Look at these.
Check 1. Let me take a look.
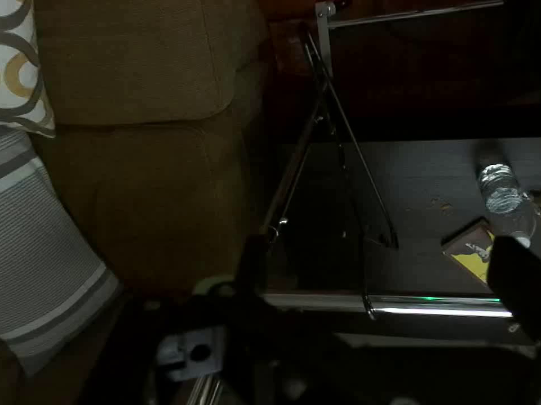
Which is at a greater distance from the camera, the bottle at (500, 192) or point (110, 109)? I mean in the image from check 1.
Probably point (110, 109).

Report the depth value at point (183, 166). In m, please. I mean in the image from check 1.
I'd estimate 0.864 m.

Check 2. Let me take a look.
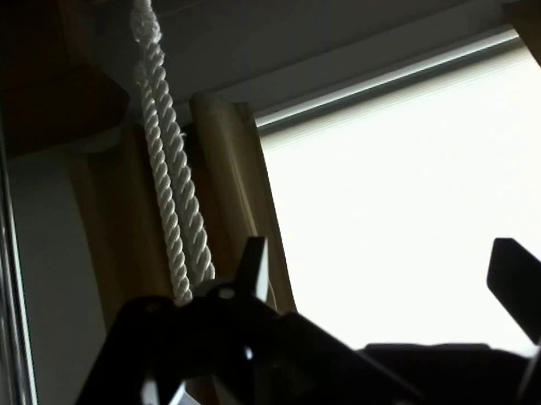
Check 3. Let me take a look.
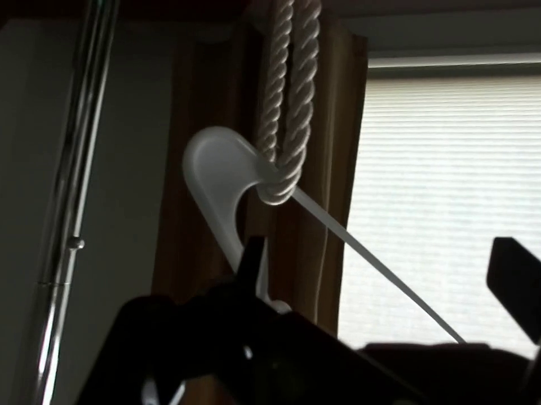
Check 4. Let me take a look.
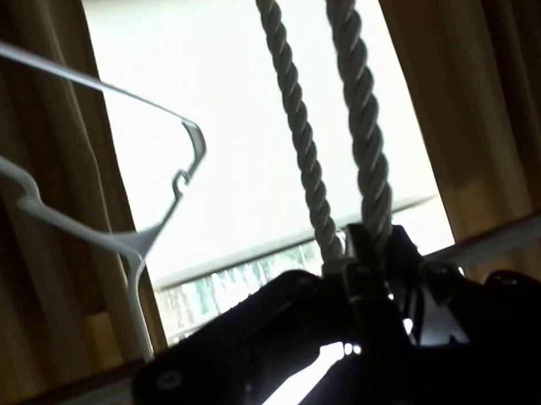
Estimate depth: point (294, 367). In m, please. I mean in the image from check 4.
About 0.117 m.

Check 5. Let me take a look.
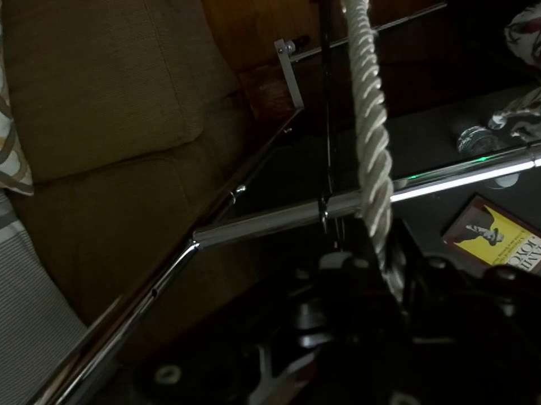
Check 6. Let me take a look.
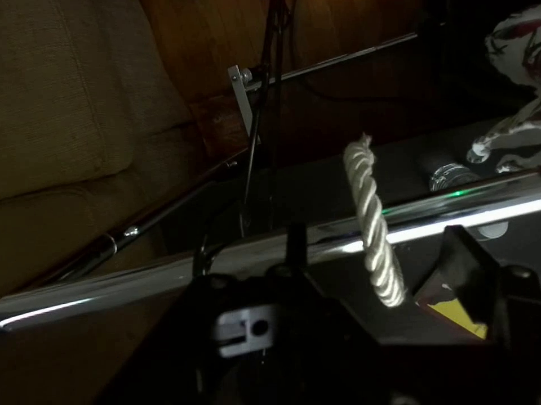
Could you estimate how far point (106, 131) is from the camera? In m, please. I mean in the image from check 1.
Depth: 0.872 m.

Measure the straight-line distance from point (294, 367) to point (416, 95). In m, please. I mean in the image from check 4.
They're about 1.330 m apart.

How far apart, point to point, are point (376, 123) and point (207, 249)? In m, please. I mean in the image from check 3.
It comes to 0.633 m.

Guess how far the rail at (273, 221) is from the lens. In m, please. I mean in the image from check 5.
0.373 m from the camera.

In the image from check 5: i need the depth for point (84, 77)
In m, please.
The camera is 0.773 m from point (84, 77).

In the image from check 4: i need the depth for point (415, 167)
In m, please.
That's 1.416 m.

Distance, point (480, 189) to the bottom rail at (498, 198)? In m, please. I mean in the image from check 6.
0.008 m

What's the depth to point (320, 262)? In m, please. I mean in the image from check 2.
1.283 m, roughly.

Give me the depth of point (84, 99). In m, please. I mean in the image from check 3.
Around 0.332 m.

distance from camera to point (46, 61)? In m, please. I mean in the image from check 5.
Its depth is about 0.775 m.

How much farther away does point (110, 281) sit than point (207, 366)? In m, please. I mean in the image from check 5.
It's 0.884 m farther away.

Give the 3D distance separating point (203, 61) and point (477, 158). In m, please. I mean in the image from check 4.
Somewhere around 0.918 m.

